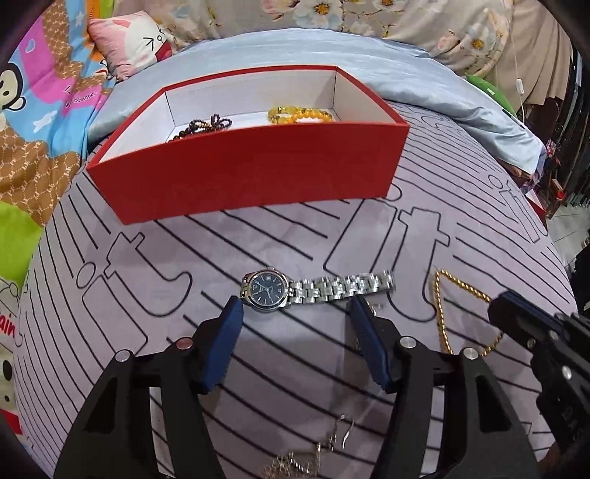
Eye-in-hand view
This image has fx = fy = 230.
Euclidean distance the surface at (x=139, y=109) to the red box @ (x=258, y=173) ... 0.173 metres
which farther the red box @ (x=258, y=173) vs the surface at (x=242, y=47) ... the surface at (x=242, y=47)
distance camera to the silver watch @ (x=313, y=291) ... 0.124 metres
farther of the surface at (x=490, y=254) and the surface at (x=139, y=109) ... the surface at (x=139, y=109)
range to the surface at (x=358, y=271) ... 0.136 metres
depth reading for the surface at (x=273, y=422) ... 0.087 metres
